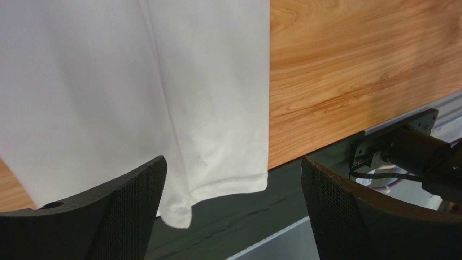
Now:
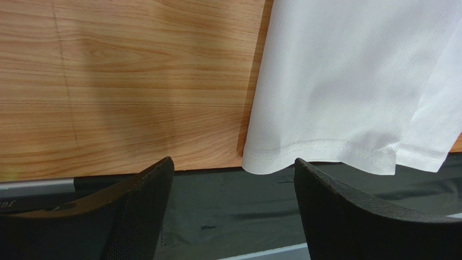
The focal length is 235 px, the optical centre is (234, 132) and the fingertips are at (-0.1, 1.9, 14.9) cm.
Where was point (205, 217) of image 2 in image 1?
out of view
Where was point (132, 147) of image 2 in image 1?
out of view
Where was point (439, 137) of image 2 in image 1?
[250, 164]
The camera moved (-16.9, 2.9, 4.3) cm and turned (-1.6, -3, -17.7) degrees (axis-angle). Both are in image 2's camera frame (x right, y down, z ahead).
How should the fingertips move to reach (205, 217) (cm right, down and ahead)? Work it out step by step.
Match in image 1: out of view, so can't triangulate
Depth by eye: about 20.1 cm
Right of the camera = (x - centre x) * depth / focal length = (205 - 234) * 20.1 / 235 = -2.5 cm
Down from the camera = (y - centre y) * depth / focal length = (217 - 132) * 20.1 / 235 = 7.3 cm
Offset = (right, down, depth) - fingertips = (-2.5, 7.3, 20.1) - (-0.1, 1.9, 14.9) = (-2.4, 5.4, 5.2) cm
Between the fingers? no
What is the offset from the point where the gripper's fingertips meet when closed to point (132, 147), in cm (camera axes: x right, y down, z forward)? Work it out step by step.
Match in image 1: out of view, so can't triangulate
Depth by eye: about 14.9 cm
Right of the camera = (x - centre x) * depth / focal length = (132 - 234) * 14.9 / 235 = -6.5 cm
Down from the camera = (y - centre y) * depth / focal length = (147 - 132) * 14.9 / 235 = 1.0 cm
Offset = (right, down, depth) - fingertips = (-6.5, 1.0, 14.9) - (-0.1, 1.9, 14.9) = (-6.4, -0.9, 0.0) cm
Between the fingers? no
